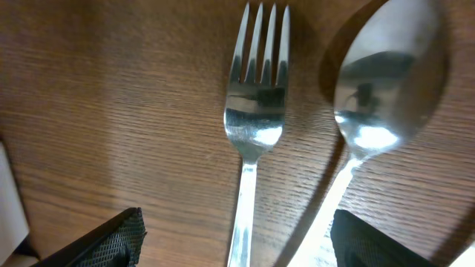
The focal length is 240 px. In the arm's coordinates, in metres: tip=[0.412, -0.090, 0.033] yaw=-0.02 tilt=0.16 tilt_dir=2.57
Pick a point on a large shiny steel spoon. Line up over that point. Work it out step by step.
Large shiny steel spoon: at (390, 84)
Going straight down, the gripper lands at: (245, 173)
Error right in the picture ≈ 0.059 m
Error up in the picture ≈ 0.050 m
Picture right, in the arm's axes = (cos(yaw), sin(yaw)) = (cos(-0.02), sin(-0.02)) = (1.000, -0.020)
Picture up, in the arm's axes = (-sin(yaw), cos(yaw)) = (0.020, 1.000)
Move = error right × picture right + error up × picture up = 0.059 × (1.000, -0.020) + 0.050 × (0.020, 1.000) = (0.060, 0.049) m
Target = tip + move = (0.412, -0.090) + (0.060, 0.049) = (0.472, -0.041) m
Length of the move = √(0.060² + 0.049²) = 0.077 m
Lined up to begin with (within 0.02 m)? 0.077 ≥ 0.02, so no
